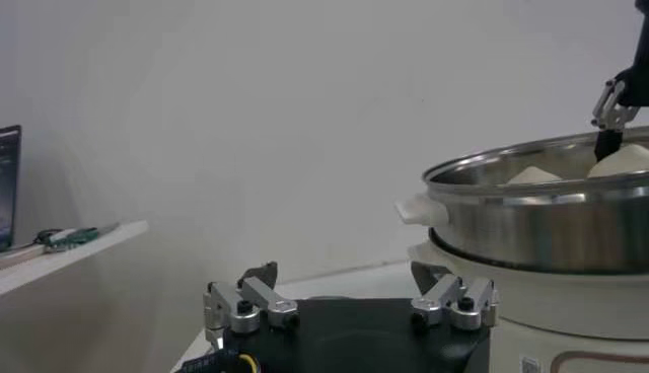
Question: Which of the point at (38, 274) and the point at (304, 116) is the camera farther from?
Answer: point at (304, 116)

Question: Not the pixel distance, the real one: how far is the point at (304, 116) from the point at (191, 43), in cm?
Answer: 27

Question: please estimate depth for the point at (204, 16)
(Unit: cm)
Answer: 66

Question: How far from the camera would you say the point at (191, 43) is, in cm?
Answer: 67

